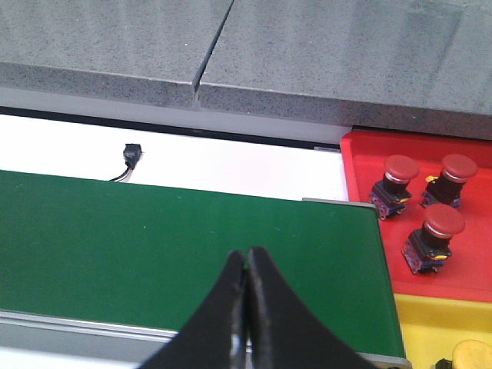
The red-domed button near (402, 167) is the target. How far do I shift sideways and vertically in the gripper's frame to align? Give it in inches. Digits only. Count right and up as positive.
[6.8, -2.7]
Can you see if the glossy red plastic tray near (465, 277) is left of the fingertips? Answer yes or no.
no
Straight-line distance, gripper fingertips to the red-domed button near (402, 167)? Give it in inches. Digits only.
14.0
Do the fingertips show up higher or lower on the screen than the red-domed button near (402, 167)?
lower
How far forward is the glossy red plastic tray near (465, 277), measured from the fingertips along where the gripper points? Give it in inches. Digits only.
9.9
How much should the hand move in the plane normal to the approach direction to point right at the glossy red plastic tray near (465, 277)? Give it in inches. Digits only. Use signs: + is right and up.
[9.2, -6.9]
